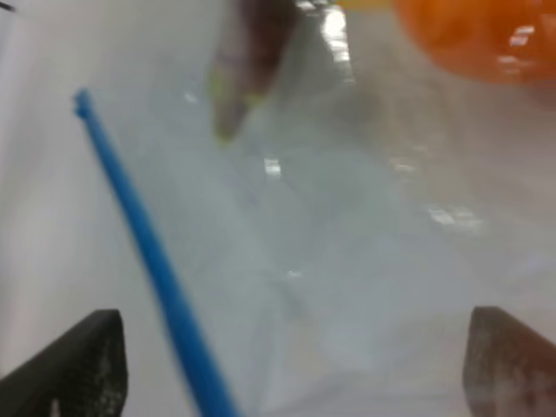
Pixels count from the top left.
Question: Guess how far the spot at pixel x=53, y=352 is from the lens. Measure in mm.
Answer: around 96mm

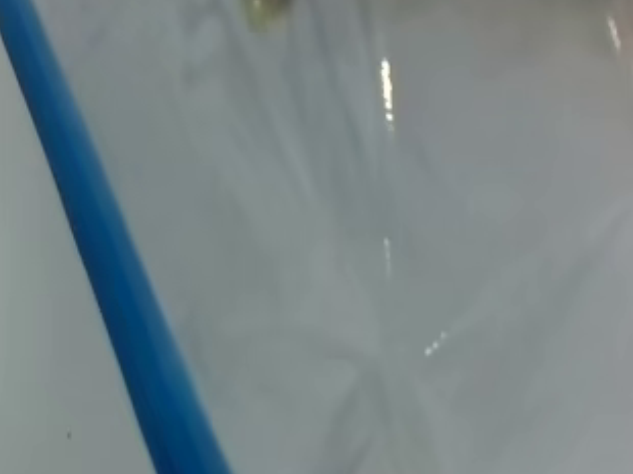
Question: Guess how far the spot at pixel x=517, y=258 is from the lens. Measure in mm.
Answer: around 247mm

